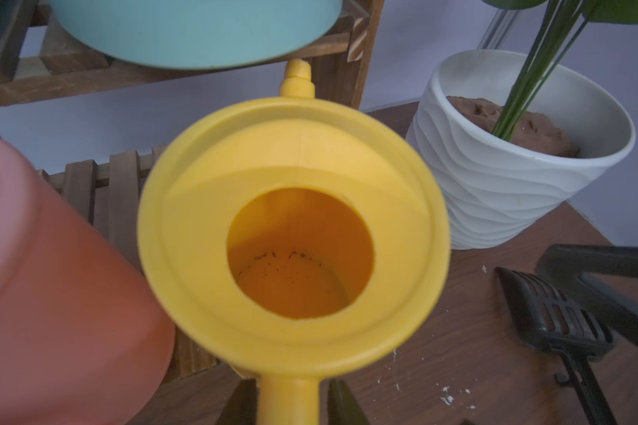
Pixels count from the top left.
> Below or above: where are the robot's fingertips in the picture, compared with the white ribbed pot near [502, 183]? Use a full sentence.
In the picture, the robot's fingertips are below the white ribbed pot near [502, 183].
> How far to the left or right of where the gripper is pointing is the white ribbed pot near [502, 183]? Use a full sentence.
Seen from the wrist camera, the white ribbed pot is offset from the fingertips by 217 millimeters to the right.
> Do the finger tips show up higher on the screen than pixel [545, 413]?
Yes.
